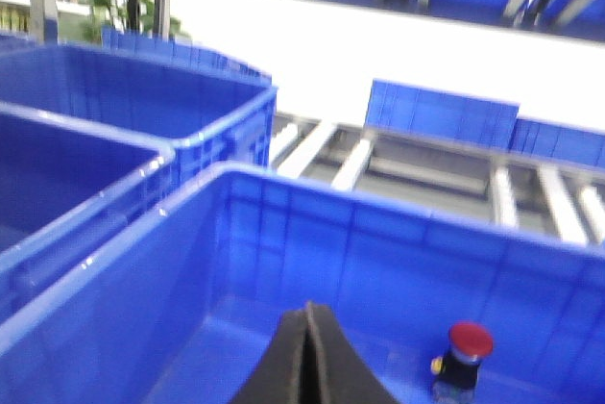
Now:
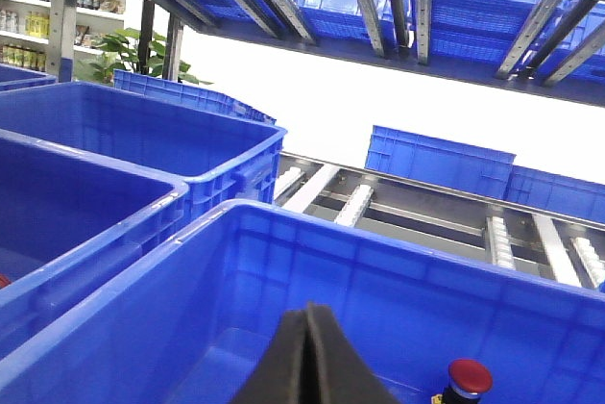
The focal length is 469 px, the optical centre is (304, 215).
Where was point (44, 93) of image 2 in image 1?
[25, 57]
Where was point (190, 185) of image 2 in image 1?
[177, 151]
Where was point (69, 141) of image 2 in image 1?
[55, 107]
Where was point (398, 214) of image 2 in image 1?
[398, 171]
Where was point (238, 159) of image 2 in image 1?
[229, 121]
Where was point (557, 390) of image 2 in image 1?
[560, 350]
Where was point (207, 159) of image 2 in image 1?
[199, 120]
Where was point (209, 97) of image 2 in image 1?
[201, 56]
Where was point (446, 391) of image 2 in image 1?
[446, 355]
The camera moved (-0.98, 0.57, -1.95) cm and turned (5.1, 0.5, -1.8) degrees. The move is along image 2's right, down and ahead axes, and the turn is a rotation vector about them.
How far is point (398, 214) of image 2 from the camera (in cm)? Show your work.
Match in image 1: (398, 171)
Lens distortion: small
With the camera's turn undone = (398, 171) rotated by (-5.1, -0.5, 1.8) degrees = (394, 216)
Parallax in x = 394 - 398 = -4 px, too small to triangulate
Estimated depth ≈ 96.4 cm
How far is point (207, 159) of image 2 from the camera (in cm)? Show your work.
Match in image 1: (199, 120)
Lens distortion: small
With the camera's turn undone = (199, 120) rotated by (-5.1, -0.5, 1.8) degrees = (199, 159)
Parallax in x = 199 - 207 = -8 px, too small to triangulate
Estimated depth ≈ 82.3 cm
